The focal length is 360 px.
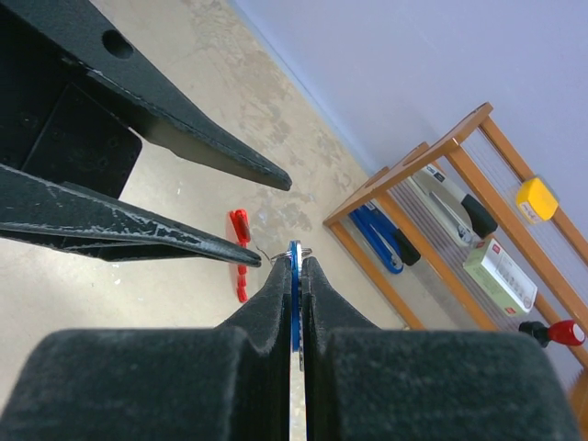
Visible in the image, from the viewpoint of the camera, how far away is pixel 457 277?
54.5cm

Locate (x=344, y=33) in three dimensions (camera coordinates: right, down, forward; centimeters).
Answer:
(7.6, -33.3, 62.2)

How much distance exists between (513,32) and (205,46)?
49.5 cm

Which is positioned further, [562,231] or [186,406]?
[562,231]

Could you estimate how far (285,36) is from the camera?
0.703 metres

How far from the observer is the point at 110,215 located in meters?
0.118

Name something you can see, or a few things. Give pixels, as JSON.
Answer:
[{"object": "red fob", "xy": [240, 224]}]

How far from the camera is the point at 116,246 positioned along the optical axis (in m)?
0.156

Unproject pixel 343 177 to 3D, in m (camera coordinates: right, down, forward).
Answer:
(0.083, -0.092, 0.697)

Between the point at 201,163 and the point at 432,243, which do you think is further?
the point at 432,243

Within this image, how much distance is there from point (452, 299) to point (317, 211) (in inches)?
12.98

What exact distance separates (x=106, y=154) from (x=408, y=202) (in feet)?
1.505

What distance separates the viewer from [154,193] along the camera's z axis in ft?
1.756

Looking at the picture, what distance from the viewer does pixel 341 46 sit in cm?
64.0

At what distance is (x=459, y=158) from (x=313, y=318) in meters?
0.365

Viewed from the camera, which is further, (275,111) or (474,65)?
(275,111)

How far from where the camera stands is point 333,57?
26.11 inches

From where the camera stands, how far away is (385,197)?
50.7 cm
